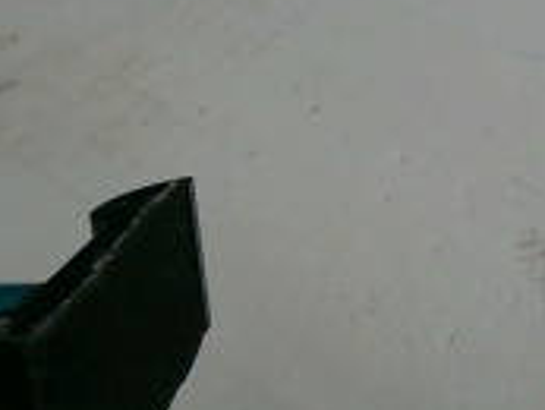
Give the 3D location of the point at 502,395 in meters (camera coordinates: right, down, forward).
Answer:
(0.067, 0.056, 0.193)

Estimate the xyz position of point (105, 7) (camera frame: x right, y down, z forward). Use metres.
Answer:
(-0.074, -0.090, 0.329)

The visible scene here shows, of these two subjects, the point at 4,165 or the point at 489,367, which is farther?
the point at 4,165

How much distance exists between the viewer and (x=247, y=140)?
267mm

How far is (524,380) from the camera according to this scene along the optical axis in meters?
0.194

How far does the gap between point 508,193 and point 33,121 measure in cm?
18.4

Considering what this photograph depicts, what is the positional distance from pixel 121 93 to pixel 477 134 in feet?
0.472

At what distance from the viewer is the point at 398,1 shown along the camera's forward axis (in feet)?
1.021

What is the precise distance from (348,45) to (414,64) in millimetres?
31

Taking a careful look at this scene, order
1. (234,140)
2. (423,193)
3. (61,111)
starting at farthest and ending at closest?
(61,111), (234,140), (423,193)

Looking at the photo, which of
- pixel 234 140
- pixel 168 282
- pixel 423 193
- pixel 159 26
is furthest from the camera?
pixel 159 26

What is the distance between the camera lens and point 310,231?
23.7cm

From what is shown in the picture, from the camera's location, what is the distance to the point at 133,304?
0.271 feet

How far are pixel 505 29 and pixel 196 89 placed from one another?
0.137m

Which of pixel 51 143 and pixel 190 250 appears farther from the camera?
pixel 51 143

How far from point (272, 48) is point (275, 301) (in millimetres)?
124

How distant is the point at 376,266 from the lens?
0.226 metres

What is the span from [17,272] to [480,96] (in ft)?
0.587

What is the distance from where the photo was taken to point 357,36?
0.298 m

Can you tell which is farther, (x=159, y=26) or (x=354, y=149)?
(x=159, y=26)

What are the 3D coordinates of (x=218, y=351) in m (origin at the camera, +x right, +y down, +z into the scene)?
(-0.015, 0.044, 0.215)

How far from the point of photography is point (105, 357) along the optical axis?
0.077 m

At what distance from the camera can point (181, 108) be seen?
0.925 ft
